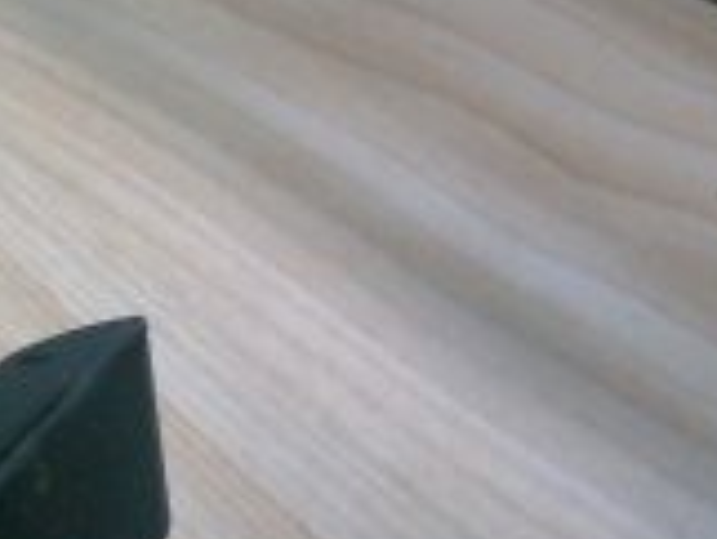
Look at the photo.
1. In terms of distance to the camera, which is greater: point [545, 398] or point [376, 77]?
point [376, 77]
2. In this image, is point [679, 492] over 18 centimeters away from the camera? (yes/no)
no
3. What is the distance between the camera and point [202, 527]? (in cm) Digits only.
13.1
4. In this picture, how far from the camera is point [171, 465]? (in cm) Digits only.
13.5
